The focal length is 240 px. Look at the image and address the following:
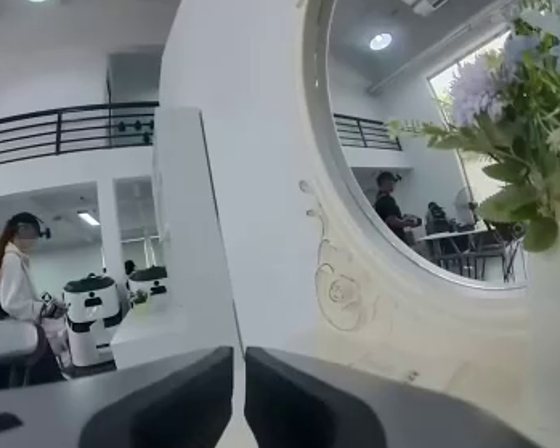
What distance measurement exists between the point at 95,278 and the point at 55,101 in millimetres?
2828

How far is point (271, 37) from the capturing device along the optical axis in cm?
57.1

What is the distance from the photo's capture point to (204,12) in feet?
3.281

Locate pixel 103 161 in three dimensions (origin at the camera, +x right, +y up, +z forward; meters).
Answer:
(-2.235, 0.829, 2.563)

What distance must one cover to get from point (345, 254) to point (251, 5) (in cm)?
80.2

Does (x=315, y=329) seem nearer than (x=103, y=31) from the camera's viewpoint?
Yes

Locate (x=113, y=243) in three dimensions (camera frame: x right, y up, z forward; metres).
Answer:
(-1.978, -0.230, 2.471)

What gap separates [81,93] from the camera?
8.655 feet

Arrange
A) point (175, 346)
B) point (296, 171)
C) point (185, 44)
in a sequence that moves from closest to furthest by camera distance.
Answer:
point (296, 171), point (175, 346), point (185, 44)

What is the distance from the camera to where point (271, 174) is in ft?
2.249

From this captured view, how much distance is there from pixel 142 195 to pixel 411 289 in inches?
145.73

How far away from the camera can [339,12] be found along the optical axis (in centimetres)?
36.6

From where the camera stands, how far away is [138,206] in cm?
330.3

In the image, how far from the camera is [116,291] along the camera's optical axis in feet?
6.389

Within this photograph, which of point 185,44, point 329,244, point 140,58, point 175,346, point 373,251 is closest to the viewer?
point 373,251

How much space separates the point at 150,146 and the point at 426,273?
11.224 ft

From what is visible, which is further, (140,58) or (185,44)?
(140,58)

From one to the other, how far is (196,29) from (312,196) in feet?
4.544

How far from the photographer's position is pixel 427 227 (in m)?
0.310

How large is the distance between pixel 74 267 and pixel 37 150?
192.1 cm

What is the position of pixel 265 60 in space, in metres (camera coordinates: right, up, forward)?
(-0.028, 0.464, 0.616)

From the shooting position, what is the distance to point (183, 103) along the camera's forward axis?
158.9 cm

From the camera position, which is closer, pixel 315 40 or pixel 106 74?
pixel 315 40
